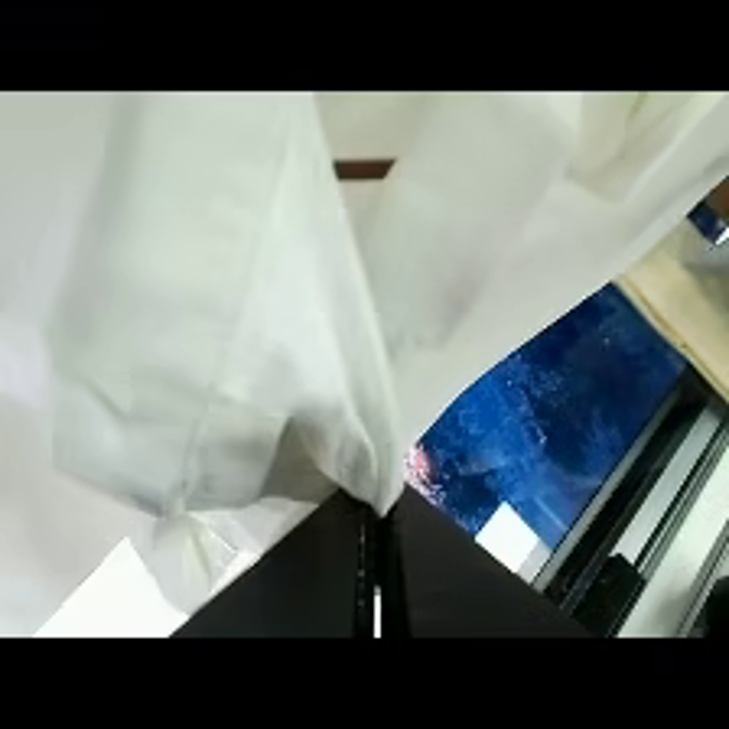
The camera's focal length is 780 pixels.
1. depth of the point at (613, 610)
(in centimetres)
66.5
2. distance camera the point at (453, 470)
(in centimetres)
69.9
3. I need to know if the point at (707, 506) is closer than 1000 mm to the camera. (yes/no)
yes
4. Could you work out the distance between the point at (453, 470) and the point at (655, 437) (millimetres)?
272
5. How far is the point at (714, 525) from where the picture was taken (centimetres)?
80.9
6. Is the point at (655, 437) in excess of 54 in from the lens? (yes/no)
no
